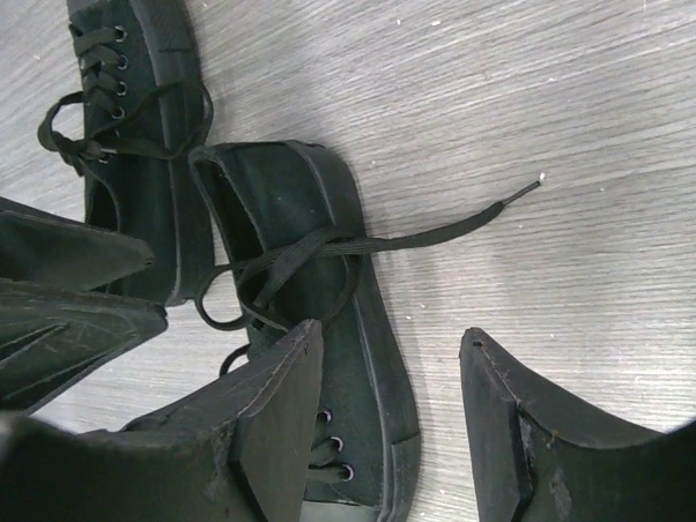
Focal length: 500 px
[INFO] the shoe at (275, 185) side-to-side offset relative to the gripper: 58 millimetres left
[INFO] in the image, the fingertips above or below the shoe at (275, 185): below
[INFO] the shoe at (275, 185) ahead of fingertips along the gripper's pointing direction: 110 millimetres
